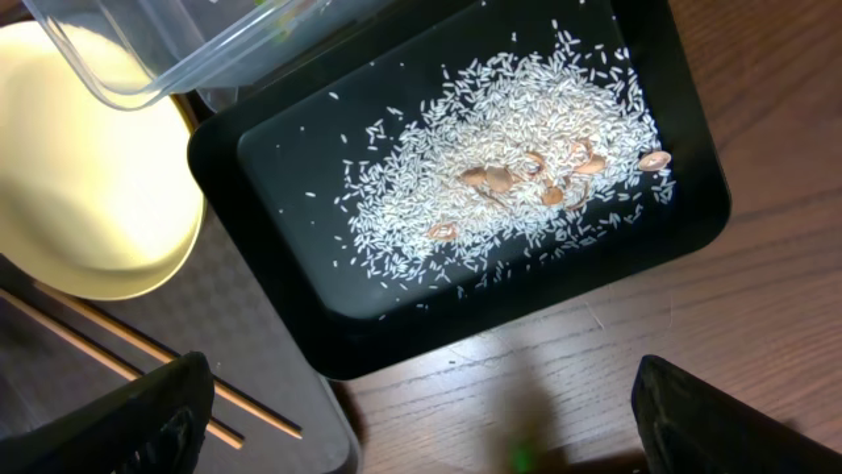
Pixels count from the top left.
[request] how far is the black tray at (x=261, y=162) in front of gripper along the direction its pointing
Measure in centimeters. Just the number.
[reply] 20.9
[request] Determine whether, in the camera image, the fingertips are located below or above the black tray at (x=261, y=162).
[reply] Below
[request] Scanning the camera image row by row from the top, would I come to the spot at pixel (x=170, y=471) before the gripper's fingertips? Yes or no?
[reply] No
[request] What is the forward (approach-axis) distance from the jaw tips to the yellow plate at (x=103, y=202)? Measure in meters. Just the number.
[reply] 0.216
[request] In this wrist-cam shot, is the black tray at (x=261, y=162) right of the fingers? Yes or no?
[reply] No
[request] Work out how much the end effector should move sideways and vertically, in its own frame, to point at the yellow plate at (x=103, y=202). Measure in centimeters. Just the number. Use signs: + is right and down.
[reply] (-23.0, 3.5)
